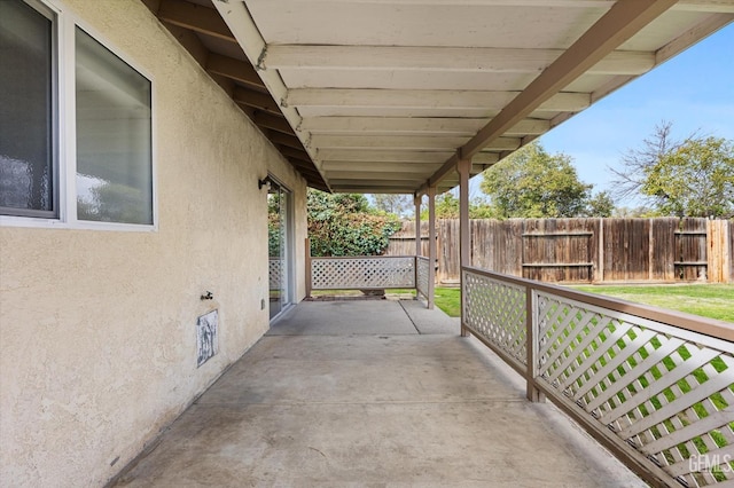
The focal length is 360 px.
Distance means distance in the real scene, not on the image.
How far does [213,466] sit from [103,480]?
0.54 metres

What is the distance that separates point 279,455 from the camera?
2209mm

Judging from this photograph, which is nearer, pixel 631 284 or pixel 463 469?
pixel 463 469

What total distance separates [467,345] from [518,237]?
22.3 ft

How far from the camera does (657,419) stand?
178 centimetres

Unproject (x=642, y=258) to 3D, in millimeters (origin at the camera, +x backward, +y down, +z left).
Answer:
(-10203, 408, -7857)

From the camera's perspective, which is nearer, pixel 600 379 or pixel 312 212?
pixel 600 379

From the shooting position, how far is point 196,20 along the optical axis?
2.51 metres

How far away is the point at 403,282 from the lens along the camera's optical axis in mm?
9055

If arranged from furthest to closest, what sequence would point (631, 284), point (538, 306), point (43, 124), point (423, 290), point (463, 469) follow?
point (631, 284), point (423, 290), point (538, 306), point (463, 469), point (43, 124)

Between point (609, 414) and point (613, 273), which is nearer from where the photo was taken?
point (609, 414)

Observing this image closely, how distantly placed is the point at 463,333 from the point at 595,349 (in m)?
2.77

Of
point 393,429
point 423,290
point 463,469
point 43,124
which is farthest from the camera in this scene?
point 423,290

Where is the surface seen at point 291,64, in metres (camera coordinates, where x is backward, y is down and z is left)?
(-2.67, -1.34, 0.56)

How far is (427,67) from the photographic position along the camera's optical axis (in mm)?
2711

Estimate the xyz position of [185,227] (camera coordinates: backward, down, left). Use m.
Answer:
(-2.85, -0.13, 1.44)

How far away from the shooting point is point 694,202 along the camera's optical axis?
43.9 feet

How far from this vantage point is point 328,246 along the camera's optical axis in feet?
35.1

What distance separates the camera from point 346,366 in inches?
149

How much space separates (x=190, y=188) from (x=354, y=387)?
2.22 m

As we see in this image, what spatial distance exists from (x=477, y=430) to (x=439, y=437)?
298 millimetres

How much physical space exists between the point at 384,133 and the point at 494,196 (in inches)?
689

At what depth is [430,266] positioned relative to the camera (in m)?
7.17
